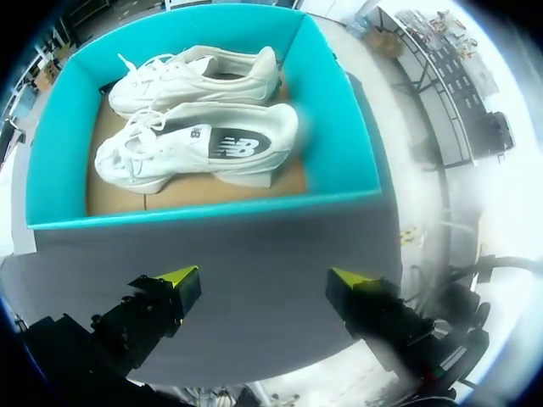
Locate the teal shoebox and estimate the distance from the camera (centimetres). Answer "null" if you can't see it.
column 339, row 126, 17.1 centimeters
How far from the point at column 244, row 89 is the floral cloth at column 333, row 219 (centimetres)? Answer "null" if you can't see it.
null
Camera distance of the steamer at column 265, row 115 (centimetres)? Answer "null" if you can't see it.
null
